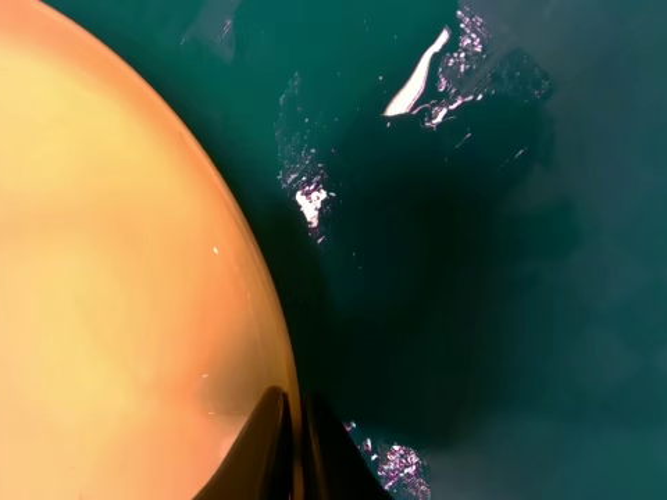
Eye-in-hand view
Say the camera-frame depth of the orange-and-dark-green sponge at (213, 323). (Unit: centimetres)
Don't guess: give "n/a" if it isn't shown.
n/a
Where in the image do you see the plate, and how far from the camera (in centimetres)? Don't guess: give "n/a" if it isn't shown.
(35, 250), 10.0 cm
